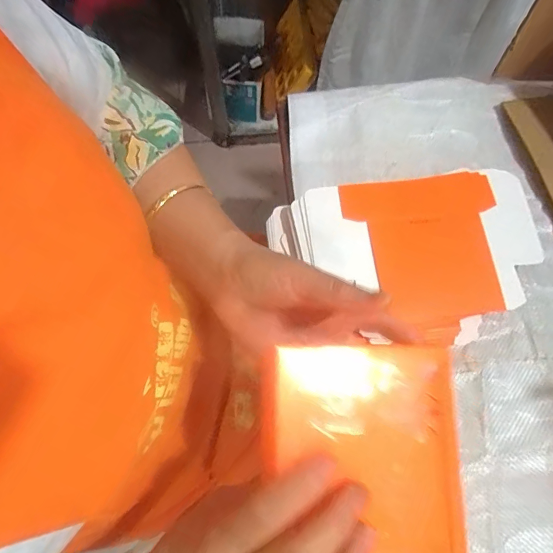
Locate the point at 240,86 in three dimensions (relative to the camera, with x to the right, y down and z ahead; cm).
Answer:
(-10.4, -54.4, 119.4)

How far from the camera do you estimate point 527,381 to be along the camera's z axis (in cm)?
42.4

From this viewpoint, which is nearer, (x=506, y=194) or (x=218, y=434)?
(x=218, y=434)

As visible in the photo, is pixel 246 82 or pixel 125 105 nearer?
pixel 125 105

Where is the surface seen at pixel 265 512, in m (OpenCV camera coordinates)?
(-0.006, 0.120, 0.209)

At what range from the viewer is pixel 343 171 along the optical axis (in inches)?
21.41

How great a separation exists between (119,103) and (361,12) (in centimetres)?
90.7

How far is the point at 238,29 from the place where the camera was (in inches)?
50.53

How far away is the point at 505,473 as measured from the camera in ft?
1.282

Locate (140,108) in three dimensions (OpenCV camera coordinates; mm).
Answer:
(-111, -137, 336)

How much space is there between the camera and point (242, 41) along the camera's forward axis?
1.280 m

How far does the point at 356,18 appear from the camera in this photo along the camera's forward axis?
3.371ft

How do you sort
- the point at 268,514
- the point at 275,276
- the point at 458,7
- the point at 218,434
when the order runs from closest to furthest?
the point at 268,514 → the point at 275,276 → the point at 218,434 → the point at 458,7

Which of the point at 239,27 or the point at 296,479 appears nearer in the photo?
the point at 296,479

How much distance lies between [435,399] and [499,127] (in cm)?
44.9

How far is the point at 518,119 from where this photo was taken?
0.544m

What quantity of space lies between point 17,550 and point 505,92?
686 millimetres

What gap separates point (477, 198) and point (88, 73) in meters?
0.398

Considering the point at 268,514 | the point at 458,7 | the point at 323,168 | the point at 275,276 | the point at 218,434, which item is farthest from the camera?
the point at 458,7

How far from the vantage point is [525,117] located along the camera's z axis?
0.542 meters

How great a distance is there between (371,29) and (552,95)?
0.610 meters

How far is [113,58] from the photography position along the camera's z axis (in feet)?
1.109

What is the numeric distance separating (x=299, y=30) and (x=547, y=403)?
1220mm
